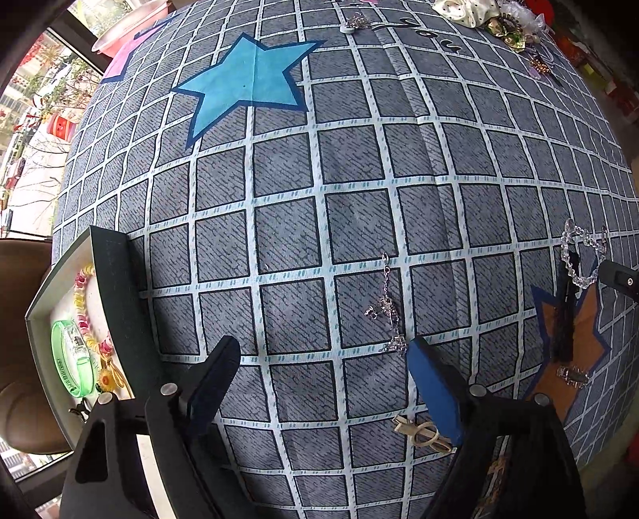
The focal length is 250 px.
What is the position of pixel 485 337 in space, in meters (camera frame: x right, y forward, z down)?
(0.094, 0.116, 0.037)

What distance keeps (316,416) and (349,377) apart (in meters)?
0.031

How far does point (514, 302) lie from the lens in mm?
116

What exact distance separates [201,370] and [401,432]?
0.114 meters

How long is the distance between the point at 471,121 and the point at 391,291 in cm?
13.1

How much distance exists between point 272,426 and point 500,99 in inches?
11.28

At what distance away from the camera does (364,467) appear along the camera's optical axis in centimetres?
11.9

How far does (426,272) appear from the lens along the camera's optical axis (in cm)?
12.0

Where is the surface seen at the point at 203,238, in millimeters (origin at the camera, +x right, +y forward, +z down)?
(-69, 131, -20)

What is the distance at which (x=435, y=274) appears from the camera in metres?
0.120

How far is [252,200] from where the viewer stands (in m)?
0.131

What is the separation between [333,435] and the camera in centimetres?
12.1

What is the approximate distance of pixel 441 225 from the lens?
0.121m

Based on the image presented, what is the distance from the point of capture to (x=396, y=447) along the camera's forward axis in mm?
117

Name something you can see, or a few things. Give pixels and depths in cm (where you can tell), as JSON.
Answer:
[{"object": "green bangle", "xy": [74, 361]}, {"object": "silver chain", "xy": [389, 307]}, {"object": "beaded bracelet", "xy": [81, 303]}, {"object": "grey checked tablecloth", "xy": [359, 168], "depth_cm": 12.7}, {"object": "open box", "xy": [116, 288], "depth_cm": 11.5}]
